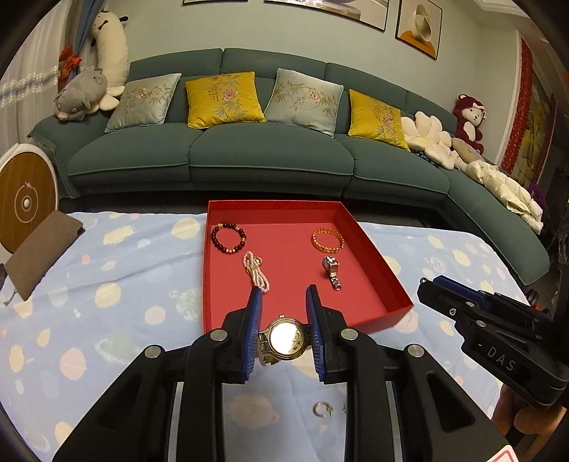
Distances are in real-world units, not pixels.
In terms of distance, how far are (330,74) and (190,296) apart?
1.58m

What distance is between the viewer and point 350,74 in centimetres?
118.2

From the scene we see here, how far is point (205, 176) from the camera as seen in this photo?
826mm

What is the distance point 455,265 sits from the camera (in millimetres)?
384

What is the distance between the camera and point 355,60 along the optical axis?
46.28 inches

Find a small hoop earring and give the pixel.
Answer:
(322, 409)

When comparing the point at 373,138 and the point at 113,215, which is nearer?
the point at 113,215

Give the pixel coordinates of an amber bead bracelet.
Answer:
(328, 241)

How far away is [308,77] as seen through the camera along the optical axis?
105.7 centimetres

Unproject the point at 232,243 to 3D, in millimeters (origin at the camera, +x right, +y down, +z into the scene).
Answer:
(-83, 7, 338)

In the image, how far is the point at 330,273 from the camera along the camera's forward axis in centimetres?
31.2

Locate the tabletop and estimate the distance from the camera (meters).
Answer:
(107,284), 0.232 meters

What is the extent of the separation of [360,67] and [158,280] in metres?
1.80

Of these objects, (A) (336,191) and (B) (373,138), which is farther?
(B) (373,138)

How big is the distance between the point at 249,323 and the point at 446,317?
348 millimetres

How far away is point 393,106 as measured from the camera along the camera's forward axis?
1.30 metres

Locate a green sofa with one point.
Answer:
(267, 153)

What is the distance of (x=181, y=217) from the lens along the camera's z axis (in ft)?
1.20

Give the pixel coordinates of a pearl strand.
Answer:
(256, 272)

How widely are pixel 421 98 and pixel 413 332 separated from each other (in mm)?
1941

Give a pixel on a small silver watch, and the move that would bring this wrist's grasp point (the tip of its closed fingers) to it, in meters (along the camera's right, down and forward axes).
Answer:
(331, 271), offset (0.067, 0.012, 0.180)

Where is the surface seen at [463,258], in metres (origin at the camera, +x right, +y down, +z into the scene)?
(0.436, 0.049, 0.411)

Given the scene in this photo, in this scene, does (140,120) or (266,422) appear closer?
(266,422)
